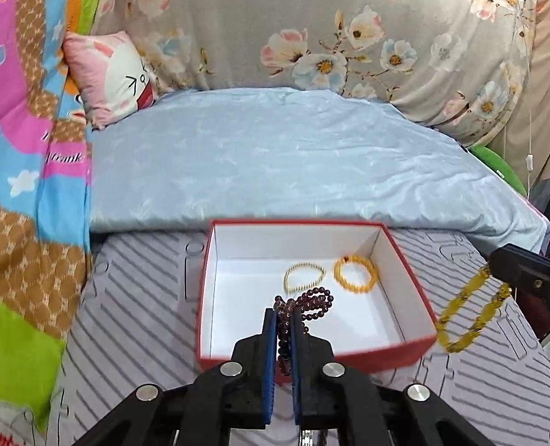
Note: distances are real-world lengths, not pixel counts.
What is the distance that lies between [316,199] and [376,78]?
35.53 inches

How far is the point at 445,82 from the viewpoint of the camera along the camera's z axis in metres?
0.926

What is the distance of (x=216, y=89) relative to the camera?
3.294 ft

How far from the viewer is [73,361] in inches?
8.32

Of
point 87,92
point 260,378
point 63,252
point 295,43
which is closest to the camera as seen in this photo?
point 260,378

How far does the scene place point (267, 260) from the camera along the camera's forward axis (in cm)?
37.2

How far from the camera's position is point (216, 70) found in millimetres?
948

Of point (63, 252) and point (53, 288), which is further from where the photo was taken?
point (63, 252)

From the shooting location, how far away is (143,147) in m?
0.556

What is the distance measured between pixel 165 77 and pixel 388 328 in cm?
111.3

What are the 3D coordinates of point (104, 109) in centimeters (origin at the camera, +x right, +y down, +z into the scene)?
(-51.3, -35.2, 66.1)

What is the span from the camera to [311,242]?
36.4cm

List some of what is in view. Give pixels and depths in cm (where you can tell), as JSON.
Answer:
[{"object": "red box", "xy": [389, 351], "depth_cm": 20.8}, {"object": "striped bedsheet", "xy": [139, 311], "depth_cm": 28.1}, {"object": "dark garnet bead strand", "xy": [308, 303]}]

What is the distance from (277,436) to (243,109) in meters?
0.880

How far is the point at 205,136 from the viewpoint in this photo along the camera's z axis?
0.624 meters

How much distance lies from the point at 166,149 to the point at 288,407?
53.5 cm

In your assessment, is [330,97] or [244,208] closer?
[244,208]

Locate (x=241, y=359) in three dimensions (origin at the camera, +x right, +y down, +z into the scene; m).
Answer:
(-0.011, 0.045, 0.083)
